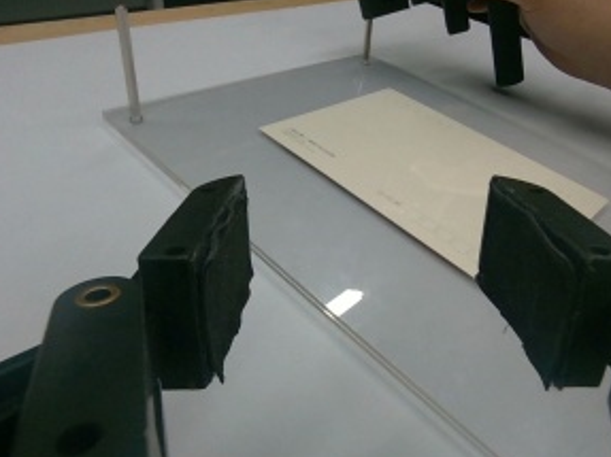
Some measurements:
closer: pixel [160, 81] or pixel [465, 71]: pixel [160, 81]
plate in view: yes
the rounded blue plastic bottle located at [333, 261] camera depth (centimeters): no rounded blue plastic bottle visible
